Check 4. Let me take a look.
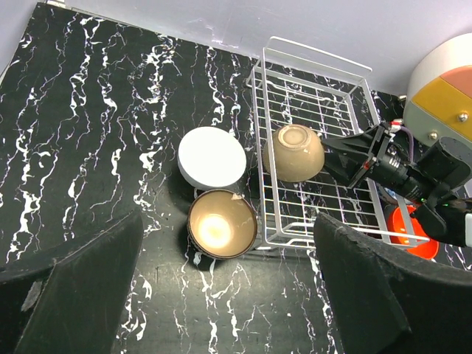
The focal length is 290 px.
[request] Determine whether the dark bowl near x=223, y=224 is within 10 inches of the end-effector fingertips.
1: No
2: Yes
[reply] 1
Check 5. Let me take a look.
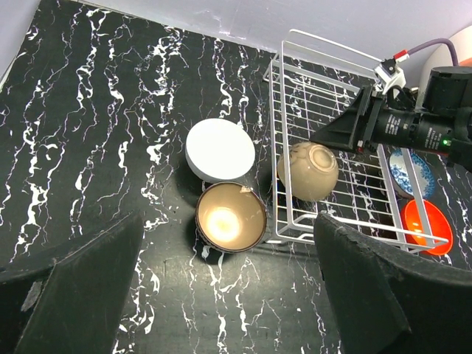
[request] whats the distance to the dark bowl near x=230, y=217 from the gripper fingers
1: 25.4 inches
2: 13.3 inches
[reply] 2
